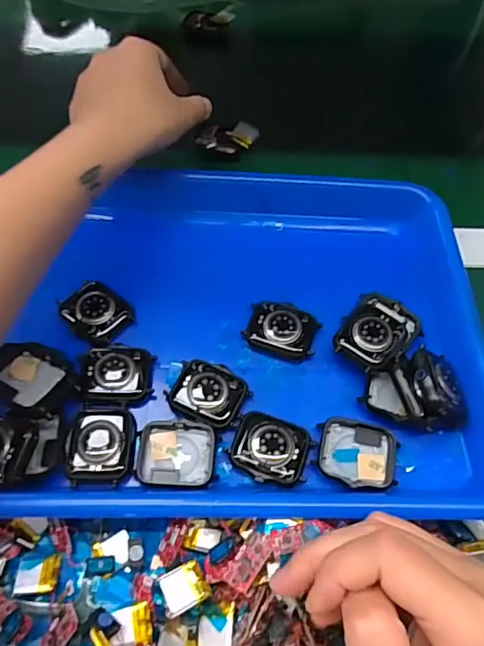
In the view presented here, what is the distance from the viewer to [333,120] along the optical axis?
71.68 inches

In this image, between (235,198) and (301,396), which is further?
(235,198)

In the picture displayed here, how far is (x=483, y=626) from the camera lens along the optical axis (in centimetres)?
16.7

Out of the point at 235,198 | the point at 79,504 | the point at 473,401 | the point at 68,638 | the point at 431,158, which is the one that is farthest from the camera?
the point at 431,158

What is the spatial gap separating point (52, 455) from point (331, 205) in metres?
0.272

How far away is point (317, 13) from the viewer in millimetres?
1606

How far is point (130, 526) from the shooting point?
279mm

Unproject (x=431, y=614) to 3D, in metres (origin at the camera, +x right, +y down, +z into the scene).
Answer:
(0.064, 0.099, 0.171)

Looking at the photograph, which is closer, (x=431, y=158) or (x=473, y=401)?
(x=473, y=401)

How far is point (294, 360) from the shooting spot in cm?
32.4

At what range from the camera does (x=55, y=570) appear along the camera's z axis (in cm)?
26.5

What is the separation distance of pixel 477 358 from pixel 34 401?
0.261m

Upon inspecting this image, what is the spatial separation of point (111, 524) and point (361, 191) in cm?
29.7

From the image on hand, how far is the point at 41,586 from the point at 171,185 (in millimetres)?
273

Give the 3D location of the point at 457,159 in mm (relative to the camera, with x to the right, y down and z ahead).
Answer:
(784, -595, 1837)

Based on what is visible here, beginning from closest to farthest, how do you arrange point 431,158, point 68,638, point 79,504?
point 68,638
point 79,504
point 431,158

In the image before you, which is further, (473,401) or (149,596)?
(473,401)

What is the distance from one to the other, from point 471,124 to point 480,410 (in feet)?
5.692

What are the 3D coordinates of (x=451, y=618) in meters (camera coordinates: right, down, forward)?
(0.070, 0.099, 0.169)

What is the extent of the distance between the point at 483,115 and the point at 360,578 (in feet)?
6.044

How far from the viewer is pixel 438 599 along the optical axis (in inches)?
6.76

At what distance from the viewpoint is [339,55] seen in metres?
1.732

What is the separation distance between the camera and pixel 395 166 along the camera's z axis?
1.909 meters
